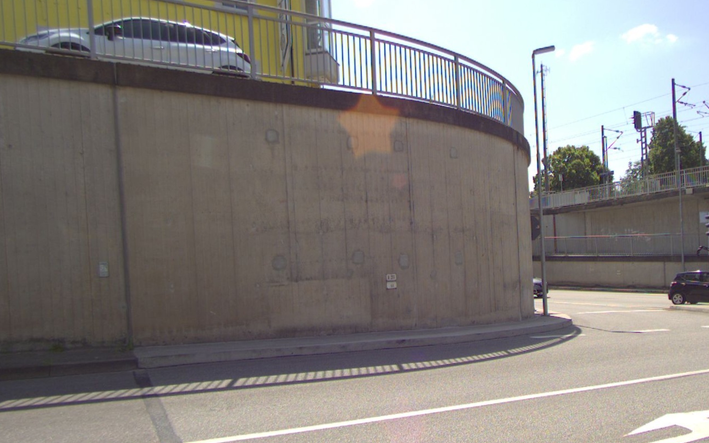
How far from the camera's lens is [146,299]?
879 cm

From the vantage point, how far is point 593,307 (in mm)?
19689

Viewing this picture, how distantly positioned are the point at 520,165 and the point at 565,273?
2453 centimetres

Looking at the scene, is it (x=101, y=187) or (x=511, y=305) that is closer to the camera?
(x=101, y=187)

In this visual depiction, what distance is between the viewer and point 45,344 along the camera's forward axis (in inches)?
323

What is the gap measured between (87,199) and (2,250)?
1257mm

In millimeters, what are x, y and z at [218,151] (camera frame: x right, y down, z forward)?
(-2260, -1107, 9474)

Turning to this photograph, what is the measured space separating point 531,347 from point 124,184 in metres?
7.13

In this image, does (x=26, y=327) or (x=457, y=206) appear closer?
(x=26, y=327)

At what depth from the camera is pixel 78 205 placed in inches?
334

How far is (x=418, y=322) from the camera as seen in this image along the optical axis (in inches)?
435

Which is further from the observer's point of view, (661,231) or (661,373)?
(661,231)

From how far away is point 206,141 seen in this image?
9374 millimetres

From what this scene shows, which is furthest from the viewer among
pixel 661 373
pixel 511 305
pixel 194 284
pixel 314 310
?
pixel 511 305

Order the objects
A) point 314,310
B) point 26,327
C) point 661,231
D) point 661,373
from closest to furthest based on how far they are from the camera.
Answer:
1. point 661,373
2. point 26,327
3. point 314,310
4. point 661,231

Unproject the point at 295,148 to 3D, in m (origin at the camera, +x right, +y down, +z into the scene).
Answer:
(-1.05, -1.25, 10.09)

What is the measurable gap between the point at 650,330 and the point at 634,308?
26.9 feet

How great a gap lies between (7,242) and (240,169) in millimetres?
3449

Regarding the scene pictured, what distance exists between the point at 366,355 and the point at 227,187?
3.60 m

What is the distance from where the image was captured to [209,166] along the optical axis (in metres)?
9.38

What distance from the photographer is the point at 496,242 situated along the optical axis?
13047 millimetres

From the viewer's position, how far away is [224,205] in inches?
371

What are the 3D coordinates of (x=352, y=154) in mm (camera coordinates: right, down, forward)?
(-19, -1229, 10621)
